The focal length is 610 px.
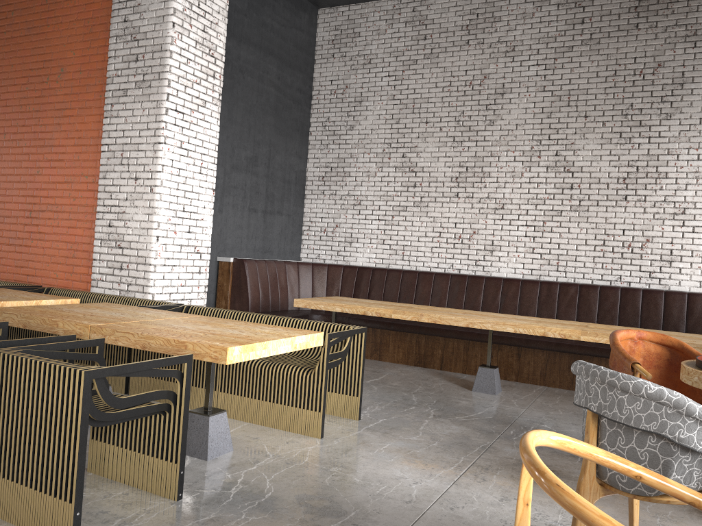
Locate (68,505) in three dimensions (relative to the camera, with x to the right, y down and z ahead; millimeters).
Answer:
(-1149, 1038, 2476)

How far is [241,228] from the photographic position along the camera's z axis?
310 inches

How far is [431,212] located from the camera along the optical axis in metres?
8.32

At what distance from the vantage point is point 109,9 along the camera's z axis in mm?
6247

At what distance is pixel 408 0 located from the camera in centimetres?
860

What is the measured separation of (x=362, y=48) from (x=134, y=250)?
4.77 meters

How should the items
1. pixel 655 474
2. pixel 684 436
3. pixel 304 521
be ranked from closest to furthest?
pixel 655 474 → pixel 684 436 → pixel 304 521

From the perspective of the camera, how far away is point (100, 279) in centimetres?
610

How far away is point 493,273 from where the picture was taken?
790cm

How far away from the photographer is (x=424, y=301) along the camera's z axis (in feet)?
25.4

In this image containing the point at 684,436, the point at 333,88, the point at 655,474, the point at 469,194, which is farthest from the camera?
the point at 333,88

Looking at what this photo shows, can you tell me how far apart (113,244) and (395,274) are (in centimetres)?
357

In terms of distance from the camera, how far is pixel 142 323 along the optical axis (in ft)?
12.4

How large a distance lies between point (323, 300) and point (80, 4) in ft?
13.4

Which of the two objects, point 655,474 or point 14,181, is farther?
point 14,181

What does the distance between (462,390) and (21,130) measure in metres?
5.58

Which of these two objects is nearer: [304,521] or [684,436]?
[684,436]

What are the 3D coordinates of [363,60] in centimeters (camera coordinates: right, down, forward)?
(19, -278, 889)

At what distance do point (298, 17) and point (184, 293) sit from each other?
470 centimetres

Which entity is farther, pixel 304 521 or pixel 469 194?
pixel 469 194

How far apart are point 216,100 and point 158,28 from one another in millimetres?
908

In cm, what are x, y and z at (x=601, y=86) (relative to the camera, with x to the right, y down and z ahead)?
(305, -200, 741)

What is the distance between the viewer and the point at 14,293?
5064 millimetres
